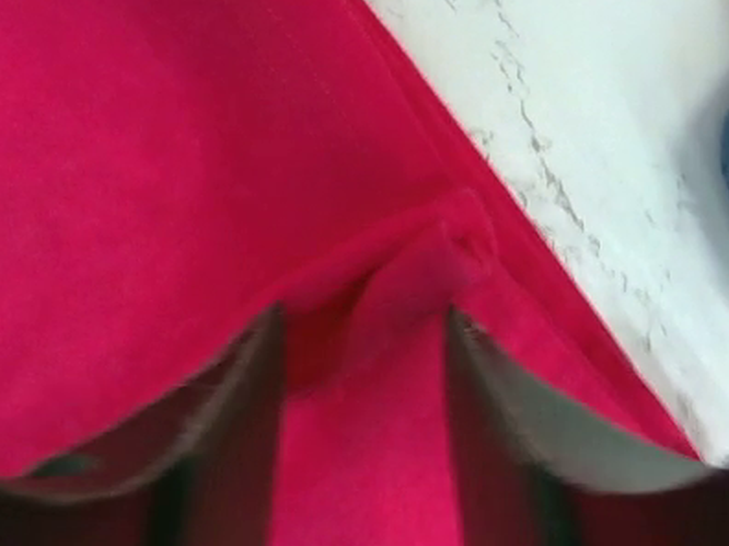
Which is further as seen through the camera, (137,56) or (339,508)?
(339,508)

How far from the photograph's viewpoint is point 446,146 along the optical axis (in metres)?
0.161

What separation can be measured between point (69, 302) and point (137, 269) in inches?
0.69

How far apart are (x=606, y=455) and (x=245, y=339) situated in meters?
0.069

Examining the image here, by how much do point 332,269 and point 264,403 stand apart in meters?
0.045

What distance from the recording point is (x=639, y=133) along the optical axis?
0.548ft

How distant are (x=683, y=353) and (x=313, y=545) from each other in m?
0.102

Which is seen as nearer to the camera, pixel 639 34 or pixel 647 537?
pixel 647 537

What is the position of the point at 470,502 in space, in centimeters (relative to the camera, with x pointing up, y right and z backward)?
(-3.6, 1.7, -11.4)

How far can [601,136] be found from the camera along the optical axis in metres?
0.167

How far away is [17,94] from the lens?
15.4 cm

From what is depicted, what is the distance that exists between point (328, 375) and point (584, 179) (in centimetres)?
7.6

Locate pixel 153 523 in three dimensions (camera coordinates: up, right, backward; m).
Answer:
(-0.021, -0.018, -0.063)

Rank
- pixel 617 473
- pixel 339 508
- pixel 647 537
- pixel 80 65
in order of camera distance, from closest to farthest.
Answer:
pixel 647 537 < pixel 617 473 < pixel 80 65 < pixel 339 508

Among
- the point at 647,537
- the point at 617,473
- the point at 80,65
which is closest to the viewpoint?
the point at 647,537

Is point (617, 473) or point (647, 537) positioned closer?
point (647, 537)

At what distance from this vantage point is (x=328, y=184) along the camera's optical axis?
0.527 feet

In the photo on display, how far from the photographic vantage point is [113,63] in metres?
0.154

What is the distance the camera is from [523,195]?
0.556 feet

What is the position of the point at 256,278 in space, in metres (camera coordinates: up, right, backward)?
(-0.001, -0.024, -0.164)

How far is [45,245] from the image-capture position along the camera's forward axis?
16.2 centimetres

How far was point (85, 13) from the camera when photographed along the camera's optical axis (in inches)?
5.96
